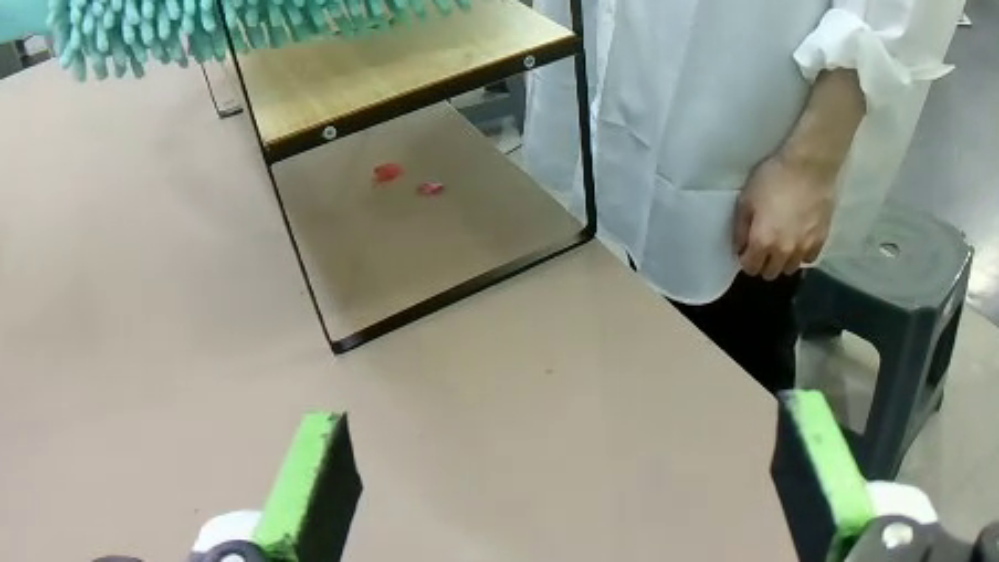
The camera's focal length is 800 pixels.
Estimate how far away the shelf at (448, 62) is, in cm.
49.2
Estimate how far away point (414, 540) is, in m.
0.389
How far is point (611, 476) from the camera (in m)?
0.411
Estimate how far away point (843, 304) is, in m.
1.098
